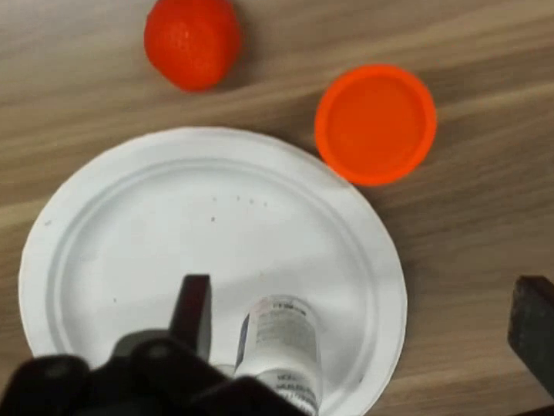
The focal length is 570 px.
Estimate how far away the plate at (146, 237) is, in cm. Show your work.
Actual size: about 20.8 cm
Edges: (37, 218), (407, 306)
Size in pixels = sqrt((407 - 37)^2 + (306 - 218)^2) = 380 px
Depth = focal length * actual size / size in pixels = 570 * 20.8 / 380 = 31.2 cm
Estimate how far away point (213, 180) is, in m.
0.305
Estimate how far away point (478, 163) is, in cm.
30.0
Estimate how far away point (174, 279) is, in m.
0.334
